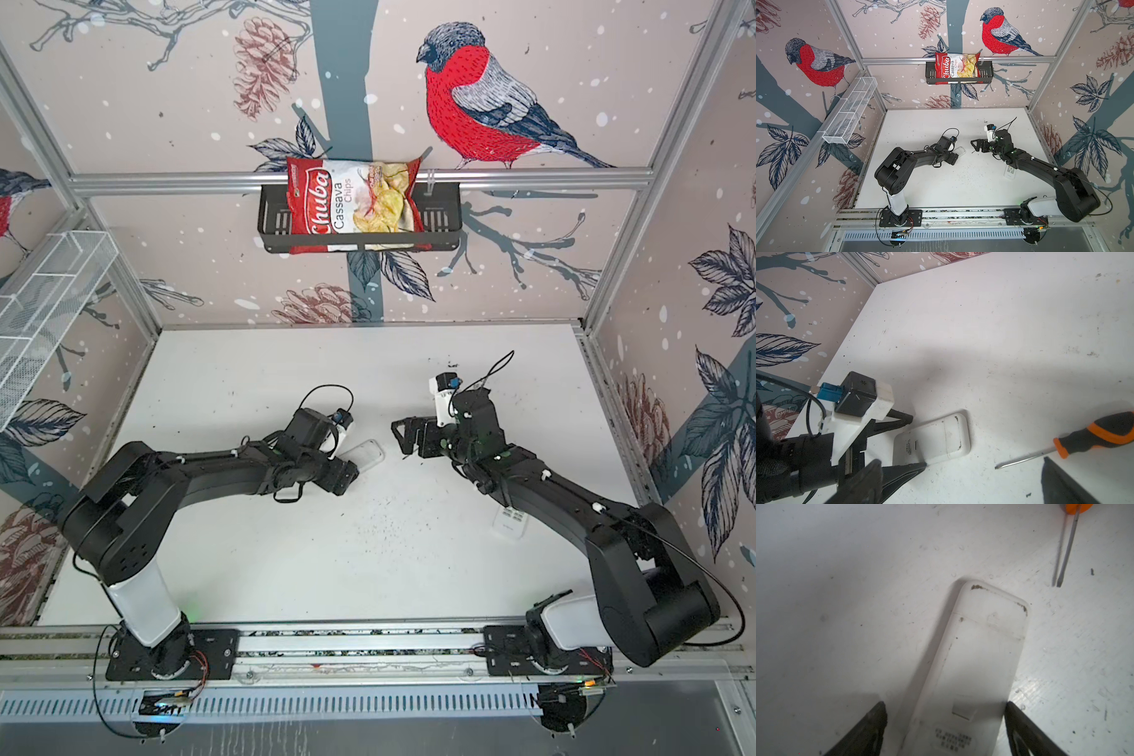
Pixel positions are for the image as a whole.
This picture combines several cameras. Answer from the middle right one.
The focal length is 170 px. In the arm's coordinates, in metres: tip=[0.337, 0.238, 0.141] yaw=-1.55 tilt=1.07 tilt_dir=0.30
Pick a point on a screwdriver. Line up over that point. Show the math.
Screwdriver: at (1104, 432)
Where the gripper would land: (1009, 472)
Gap right in the image ≈ 0.098 m
Gap up in the image ≈ 0.028 m
Image right, in the arm's axes = (cos(yaw), sin(yaw)) = (cos(-1.55), sin(-1.55)) = (0.021, -1.000)
Image up, in the arm's axes = (-sin(yaw), cos(yaw)) = (1.000, 0.021)
Move = gap right × image right + gap up × image up = 0.098 × (0.021, -1.000) + 0.028 × (1.000, 0.021) = (0.030, -0.097) m
New position = tip + move = (0.337, 0.238) + (0.030, -0.097) = (0.367, 0.141) m
Distance to move = √(0.030² + (-0.097)²) = 0.102 m
Lined up to begin with (within 0.02 m)? 0.102 ≥ 0.02, so no
